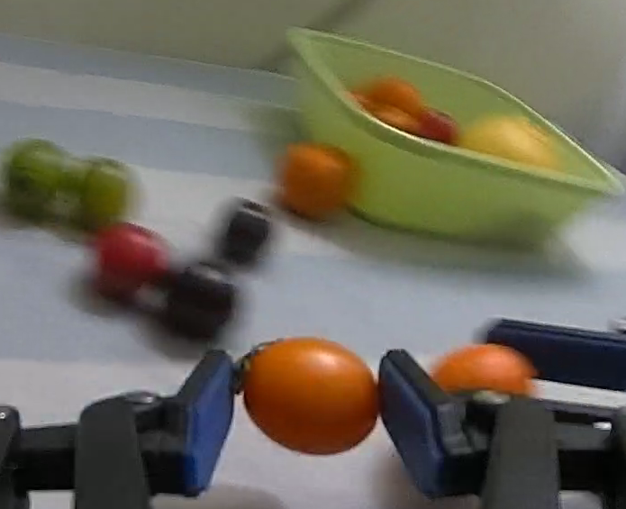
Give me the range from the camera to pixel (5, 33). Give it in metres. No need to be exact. ~0.41 metres
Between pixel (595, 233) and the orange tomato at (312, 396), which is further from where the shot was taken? Pixel (595, 233)
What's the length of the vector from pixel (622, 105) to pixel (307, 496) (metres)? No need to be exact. ~0.68 metres
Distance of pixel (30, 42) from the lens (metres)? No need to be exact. ~0.40 metres
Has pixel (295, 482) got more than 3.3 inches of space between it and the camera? Yep
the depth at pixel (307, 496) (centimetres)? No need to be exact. ~18 centimetres
